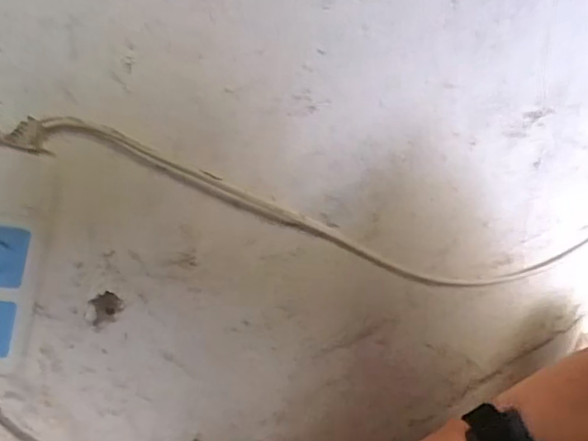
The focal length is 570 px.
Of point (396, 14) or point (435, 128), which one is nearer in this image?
point (396, 14)

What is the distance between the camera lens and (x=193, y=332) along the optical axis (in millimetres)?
422

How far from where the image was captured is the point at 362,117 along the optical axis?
444 mm

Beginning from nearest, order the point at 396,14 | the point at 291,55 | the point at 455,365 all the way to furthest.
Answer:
1. the point at 291,55
2. the point at 396,14
3. the point at 455,365

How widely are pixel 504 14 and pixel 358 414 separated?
38.5 cm

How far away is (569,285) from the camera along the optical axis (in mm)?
690

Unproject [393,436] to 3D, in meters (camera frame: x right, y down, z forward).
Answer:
(0.103, 0.225, 0.596)

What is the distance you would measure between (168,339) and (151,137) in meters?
0.149

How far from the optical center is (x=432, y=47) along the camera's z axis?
46.2 cm

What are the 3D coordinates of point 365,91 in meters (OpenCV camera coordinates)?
(0.055, -0.099, 0.438)

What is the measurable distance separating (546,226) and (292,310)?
316mm

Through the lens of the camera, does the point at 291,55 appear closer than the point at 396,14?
Yes

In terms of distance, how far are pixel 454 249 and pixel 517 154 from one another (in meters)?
0.110

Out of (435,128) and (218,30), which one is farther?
(435,128)

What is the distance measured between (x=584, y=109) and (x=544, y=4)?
136mm

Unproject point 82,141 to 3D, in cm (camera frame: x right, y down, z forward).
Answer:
(-12.6, -4.7, 33.5)

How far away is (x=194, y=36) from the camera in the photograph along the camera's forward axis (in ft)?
1.168

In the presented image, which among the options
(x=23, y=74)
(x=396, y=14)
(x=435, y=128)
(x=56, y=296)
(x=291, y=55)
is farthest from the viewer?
(x=435, y=128)

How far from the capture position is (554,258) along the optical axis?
2.125ft

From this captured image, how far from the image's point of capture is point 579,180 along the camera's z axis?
0.628m

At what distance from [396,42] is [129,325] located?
29.0 cm

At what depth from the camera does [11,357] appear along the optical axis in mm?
319

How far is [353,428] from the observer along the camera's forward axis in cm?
55.2
